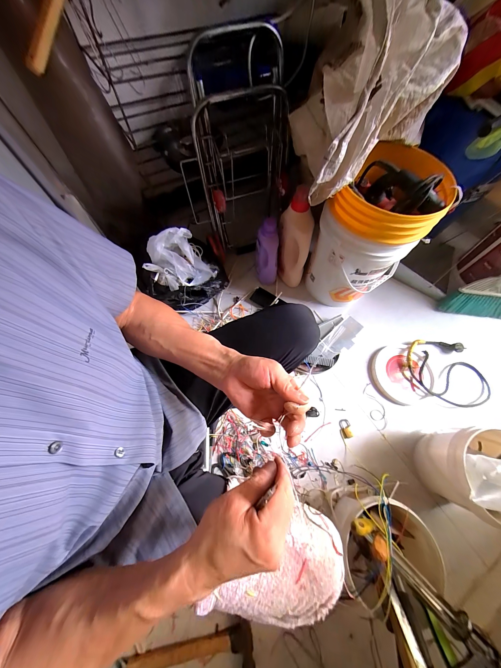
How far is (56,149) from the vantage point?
2.328 ft

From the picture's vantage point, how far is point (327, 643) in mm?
558

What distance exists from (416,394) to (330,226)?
66.5 cm

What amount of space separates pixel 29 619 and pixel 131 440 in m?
0.182

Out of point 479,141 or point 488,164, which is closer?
point 479,141

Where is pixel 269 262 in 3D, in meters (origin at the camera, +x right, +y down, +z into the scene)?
(0.075, -0.277, 0.878)

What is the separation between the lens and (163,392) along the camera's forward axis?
0.396 meters

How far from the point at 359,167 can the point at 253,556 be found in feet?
2.357

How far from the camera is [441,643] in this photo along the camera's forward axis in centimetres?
44.3

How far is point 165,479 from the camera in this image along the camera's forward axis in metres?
0.340

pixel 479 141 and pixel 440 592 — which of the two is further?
pixel 479 141

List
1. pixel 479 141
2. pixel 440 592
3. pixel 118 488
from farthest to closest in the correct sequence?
pixel 479 141
pixel 440 592
pixel 118 488

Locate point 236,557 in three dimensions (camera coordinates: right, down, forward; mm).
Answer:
(-13, 203, 205)

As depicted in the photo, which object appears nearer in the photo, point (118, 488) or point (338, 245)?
point (118, 488)

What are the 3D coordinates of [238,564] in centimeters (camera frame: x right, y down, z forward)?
(-1.1, 20.9, 20.5)

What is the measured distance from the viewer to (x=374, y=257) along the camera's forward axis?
2.196 ft

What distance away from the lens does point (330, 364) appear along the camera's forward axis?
837 mm

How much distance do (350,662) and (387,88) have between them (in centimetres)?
127.6

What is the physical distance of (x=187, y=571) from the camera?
0.704 ft

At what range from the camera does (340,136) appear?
1.537ft

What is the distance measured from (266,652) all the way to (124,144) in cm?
147.9

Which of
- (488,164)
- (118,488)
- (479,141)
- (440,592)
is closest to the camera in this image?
(118,488)

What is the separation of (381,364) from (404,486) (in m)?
0.394
